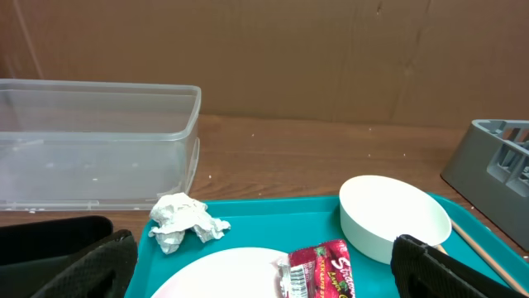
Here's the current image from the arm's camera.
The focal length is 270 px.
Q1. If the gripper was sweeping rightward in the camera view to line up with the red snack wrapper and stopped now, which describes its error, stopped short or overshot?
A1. stopped short

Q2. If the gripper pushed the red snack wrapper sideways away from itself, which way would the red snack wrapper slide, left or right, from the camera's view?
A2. right

